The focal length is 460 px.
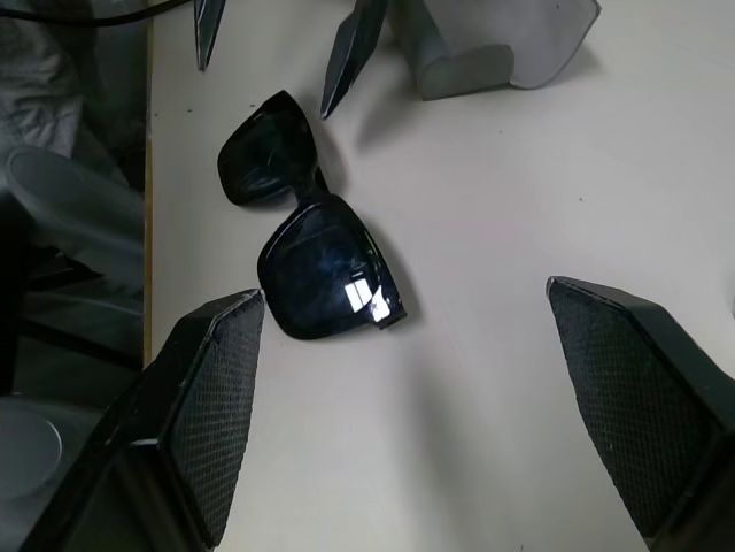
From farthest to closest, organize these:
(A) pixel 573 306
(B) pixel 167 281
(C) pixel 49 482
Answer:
1. (C) pixel 49 482
2. (B) pixel 167 281
3. (A) pixel 573 306

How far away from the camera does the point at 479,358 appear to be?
18.5cm

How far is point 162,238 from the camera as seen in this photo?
0.218 m

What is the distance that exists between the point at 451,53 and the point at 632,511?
0.774 ft

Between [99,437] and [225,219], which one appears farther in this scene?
[225,219]

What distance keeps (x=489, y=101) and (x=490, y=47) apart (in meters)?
0.029

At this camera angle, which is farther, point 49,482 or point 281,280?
point 49,482

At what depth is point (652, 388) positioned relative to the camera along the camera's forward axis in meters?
0.066

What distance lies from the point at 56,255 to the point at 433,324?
1.316 feet

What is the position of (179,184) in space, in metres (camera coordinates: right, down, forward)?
(-0.093, -0.047, 0.234)

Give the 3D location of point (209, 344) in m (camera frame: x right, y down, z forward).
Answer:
(-0.023, 0.011, 0.070)

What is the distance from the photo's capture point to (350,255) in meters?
0.186

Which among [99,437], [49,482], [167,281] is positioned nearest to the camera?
[99,437]

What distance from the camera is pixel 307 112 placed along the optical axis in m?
0.260

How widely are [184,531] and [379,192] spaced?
18.9 centimetres

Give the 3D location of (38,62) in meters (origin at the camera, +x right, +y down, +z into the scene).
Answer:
(-0.563, -0.372, 0.789)

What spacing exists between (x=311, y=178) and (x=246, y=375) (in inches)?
5.52

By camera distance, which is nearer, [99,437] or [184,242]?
[99,437]

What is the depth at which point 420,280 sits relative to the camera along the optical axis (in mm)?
205

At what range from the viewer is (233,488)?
76 mm

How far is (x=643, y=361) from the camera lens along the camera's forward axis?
68 millimetres

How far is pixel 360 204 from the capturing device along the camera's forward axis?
227 mm

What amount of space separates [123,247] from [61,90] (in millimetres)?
614
